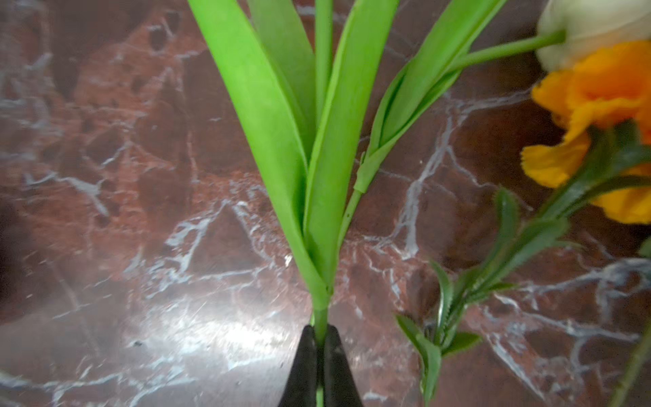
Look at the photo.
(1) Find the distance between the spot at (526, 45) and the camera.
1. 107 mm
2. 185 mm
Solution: 1
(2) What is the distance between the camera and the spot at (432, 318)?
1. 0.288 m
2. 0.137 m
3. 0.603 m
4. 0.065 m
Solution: 2
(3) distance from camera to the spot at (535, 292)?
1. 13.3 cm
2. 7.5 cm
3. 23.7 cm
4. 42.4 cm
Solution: 1
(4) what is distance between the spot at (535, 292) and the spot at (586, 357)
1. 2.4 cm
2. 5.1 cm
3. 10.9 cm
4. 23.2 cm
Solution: 2
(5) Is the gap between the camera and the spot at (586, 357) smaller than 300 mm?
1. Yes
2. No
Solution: 1
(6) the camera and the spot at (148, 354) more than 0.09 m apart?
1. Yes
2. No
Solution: 1
